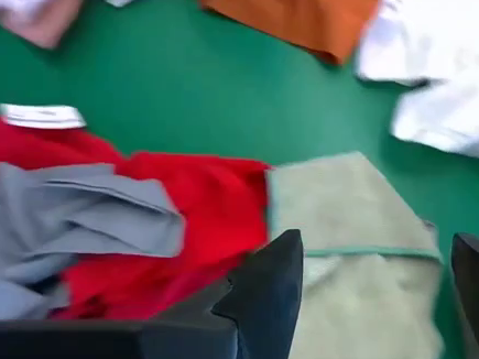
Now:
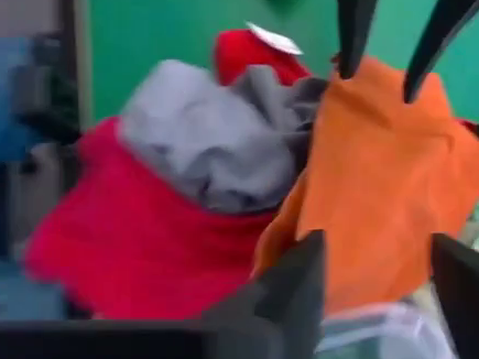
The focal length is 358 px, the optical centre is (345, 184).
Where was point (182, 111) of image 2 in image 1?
out of view
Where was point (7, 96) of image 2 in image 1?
out of view
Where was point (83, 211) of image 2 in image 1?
out of view
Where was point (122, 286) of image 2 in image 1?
out of view
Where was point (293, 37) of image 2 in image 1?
[77, 101]
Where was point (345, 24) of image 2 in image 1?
moved
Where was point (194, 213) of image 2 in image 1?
out of view
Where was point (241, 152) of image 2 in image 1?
out of view
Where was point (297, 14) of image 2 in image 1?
[80, 73]
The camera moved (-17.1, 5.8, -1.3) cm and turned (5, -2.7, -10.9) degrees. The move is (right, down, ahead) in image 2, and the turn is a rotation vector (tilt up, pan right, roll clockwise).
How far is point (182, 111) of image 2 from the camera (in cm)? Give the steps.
In image 1: out of view, so can't triangulate
Depth by eye ~ 26.1 cm
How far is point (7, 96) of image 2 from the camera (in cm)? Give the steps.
In image 1: out of view, so can't triangulate
Depth by eye ~ 28.5 cm
